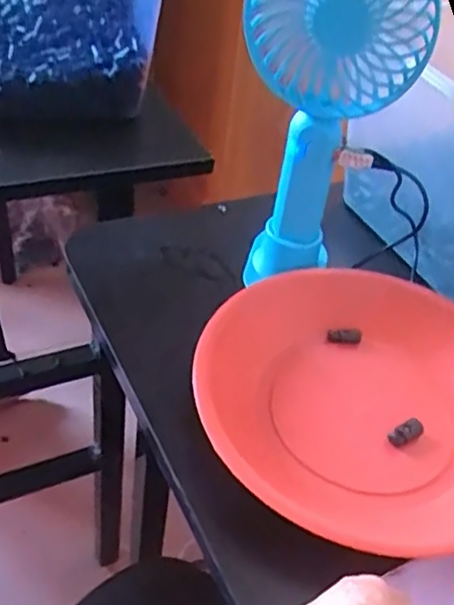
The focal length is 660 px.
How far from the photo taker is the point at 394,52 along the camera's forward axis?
0.359 m

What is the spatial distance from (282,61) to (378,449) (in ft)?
0.731

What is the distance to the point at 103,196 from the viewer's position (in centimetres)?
54.0

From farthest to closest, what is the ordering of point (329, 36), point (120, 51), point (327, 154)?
1. point (120, 51)
2. point (327, 154)
3. point (329, 36)

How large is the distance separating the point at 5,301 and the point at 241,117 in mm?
675

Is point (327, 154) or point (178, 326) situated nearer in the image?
point (327, 154)

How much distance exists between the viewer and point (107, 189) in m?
0.539

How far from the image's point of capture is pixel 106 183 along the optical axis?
0.534 meters

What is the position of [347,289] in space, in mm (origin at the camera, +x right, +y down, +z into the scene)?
(79, -8, 428)

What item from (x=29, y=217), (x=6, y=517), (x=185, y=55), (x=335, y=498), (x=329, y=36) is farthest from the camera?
(x=29, y=217)

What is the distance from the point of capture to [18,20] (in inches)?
24.69

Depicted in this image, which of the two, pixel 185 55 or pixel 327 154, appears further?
pixel 185 55

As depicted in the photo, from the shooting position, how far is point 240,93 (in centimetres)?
139.1

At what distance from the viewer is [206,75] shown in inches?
52.48

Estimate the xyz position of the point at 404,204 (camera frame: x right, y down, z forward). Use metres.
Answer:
(0.125, -0.069, 0.459)

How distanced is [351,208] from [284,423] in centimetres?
23.6

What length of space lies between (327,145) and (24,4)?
388 millimetres

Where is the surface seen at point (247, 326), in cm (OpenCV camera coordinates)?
(1.2, 1.4, 39.9)

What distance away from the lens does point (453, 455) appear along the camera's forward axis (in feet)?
1.167

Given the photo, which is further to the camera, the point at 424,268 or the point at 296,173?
the point at 424,268

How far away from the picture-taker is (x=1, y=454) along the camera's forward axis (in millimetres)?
1201

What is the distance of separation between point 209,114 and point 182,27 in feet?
0.729

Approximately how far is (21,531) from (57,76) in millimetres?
659
